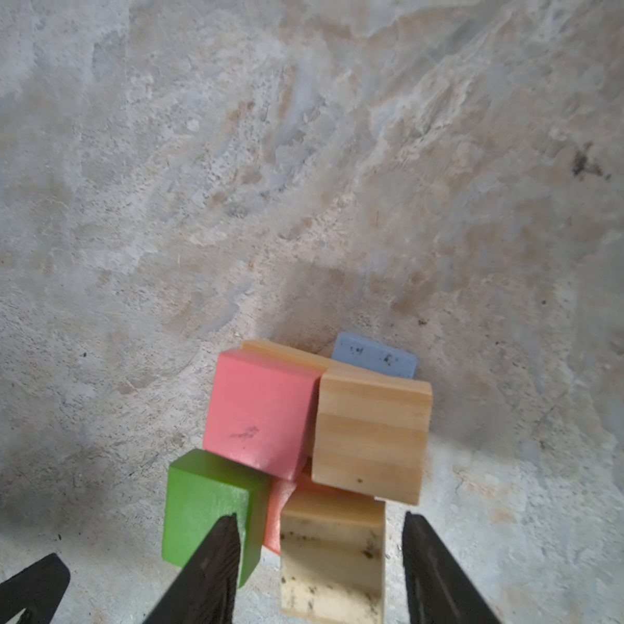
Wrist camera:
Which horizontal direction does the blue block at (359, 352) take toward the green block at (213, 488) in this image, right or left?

Left.

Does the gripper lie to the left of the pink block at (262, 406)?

No.

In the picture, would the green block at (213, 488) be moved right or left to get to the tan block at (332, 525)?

Right.

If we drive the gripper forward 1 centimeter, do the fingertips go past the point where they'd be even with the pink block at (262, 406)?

No.

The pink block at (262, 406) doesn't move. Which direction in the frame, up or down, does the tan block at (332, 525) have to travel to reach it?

Up.

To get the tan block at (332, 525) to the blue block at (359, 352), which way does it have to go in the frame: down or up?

Up.

